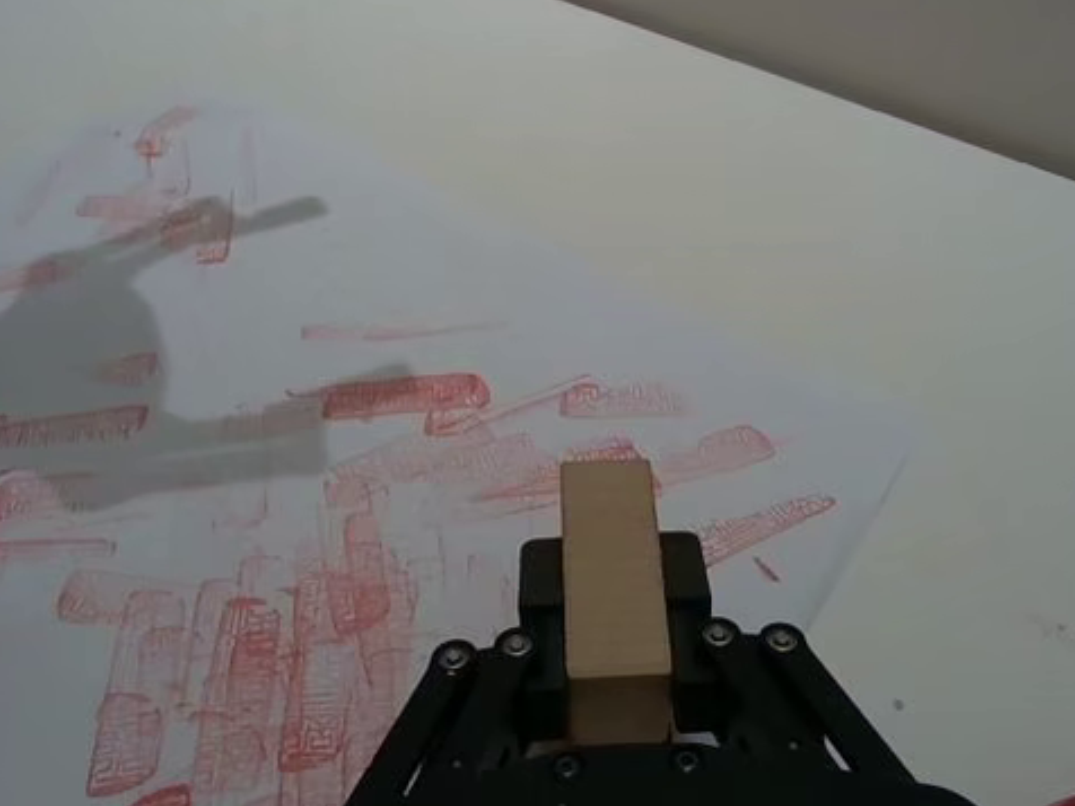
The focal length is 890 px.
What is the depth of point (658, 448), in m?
0.218
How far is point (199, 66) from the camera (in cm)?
34.5
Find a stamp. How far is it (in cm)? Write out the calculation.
Pixel: (610, 592)
Opposite edges: (563, 602), (665, 599)
Apparent size = √((665 - 563)² + (602 - 599)²) = 102 px
True size ≈ 1.7 cm
Distance from the camera = focal length · true size / apparent size = 890 · 1.7 / 102 = 14.8 cm
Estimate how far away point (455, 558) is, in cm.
19.4
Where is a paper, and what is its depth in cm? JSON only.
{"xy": [186, 540], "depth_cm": 19.4}
